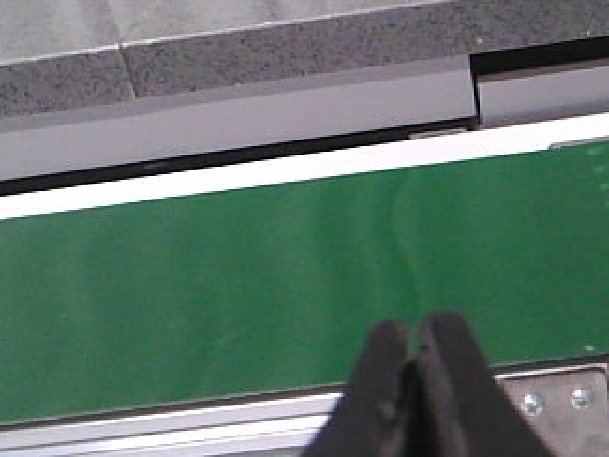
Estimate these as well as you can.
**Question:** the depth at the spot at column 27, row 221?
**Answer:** 18 in

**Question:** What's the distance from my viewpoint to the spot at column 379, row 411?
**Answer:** 4 in

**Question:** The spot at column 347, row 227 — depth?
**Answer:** 16 in

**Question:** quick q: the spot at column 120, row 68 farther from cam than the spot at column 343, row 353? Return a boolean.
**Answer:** true

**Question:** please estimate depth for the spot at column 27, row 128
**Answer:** 26 in

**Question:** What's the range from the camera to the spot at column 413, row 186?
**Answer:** 16 in

